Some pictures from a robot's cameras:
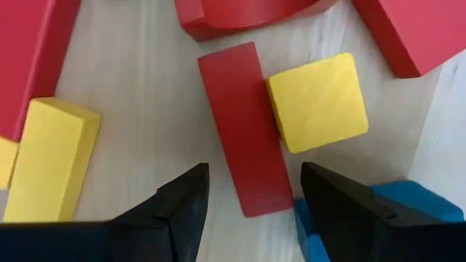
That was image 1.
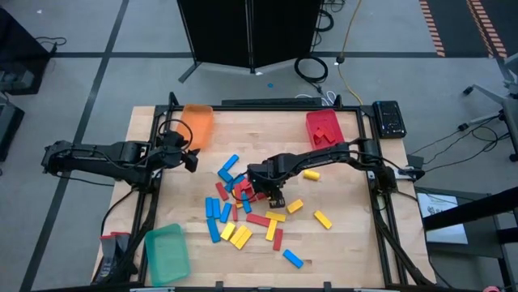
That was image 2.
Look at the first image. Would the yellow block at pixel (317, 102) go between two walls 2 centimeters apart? no
